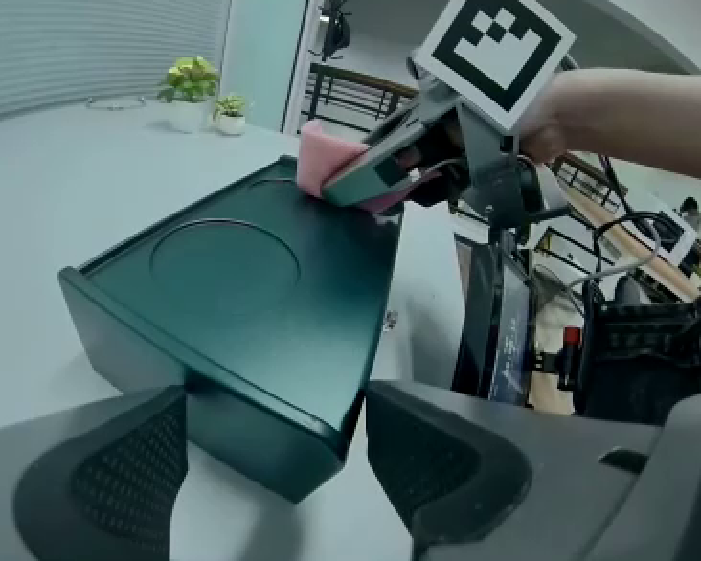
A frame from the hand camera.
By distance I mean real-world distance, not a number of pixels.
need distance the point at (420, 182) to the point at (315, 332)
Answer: ~15.6 cm
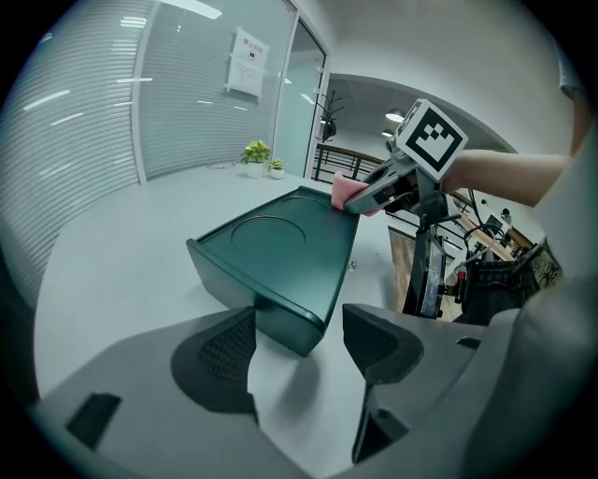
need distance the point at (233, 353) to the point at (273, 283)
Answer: ~5.4 cm
